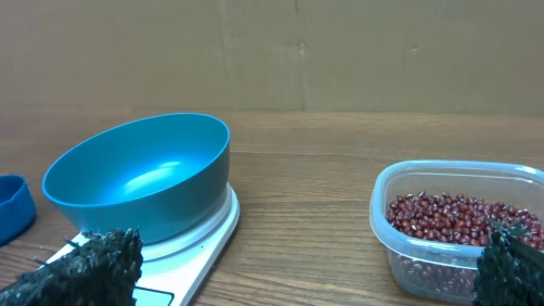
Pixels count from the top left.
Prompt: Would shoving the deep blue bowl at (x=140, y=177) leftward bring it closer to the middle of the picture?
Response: no

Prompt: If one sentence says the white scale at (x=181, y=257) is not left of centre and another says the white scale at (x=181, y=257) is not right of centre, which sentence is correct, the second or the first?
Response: the second

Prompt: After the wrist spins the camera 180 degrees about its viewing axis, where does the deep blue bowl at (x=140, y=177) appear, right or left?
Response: right

